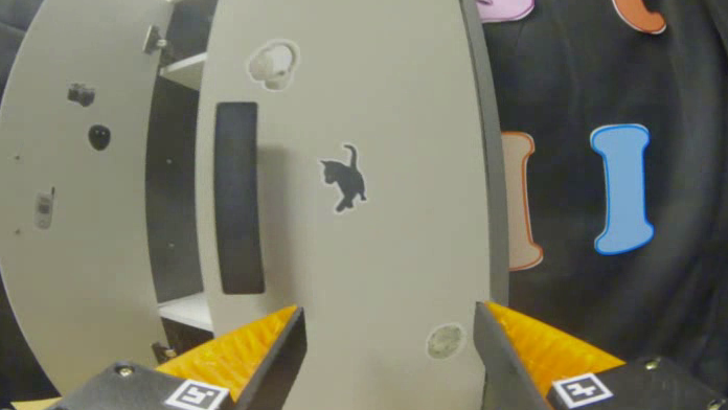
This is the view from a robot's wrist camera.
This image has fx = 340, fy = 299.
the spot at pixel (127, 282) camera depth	15.3 in
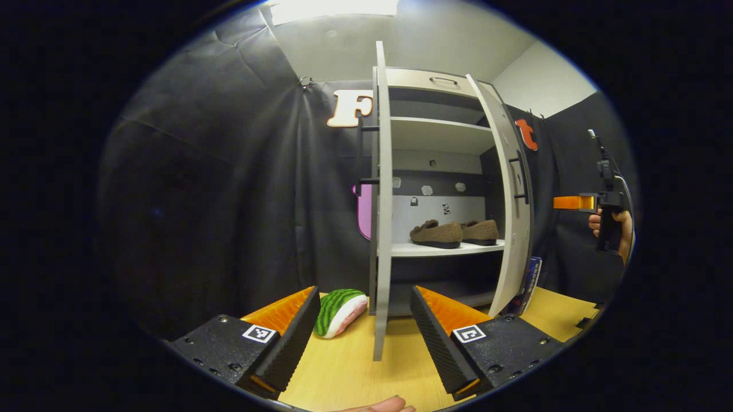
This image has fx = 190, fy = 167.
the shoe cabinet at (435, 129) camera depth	21.4 in
